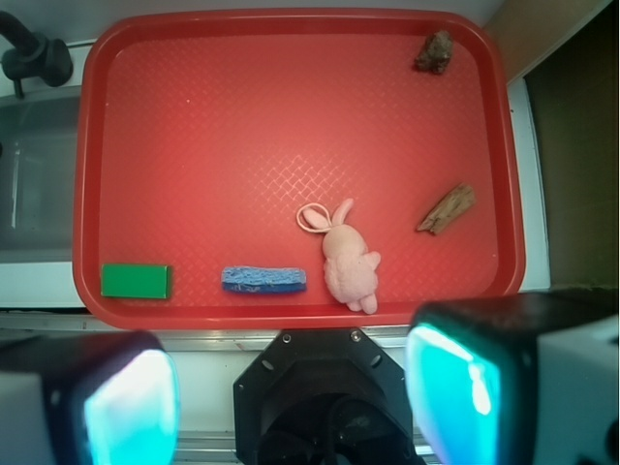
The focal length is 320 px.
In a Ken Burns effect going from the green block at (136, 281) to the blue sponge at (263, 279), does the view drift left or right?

right

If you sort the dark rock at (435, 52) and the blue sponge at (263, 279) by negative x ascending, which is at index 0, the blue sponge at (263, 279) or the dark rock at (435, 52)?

the dark rock

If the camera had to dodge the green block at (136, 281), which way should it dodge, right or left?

right

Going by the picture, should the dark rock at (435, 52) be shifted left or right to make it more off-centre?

right

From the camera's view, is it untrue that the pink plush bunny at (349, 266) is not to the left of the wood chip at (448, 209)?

yes

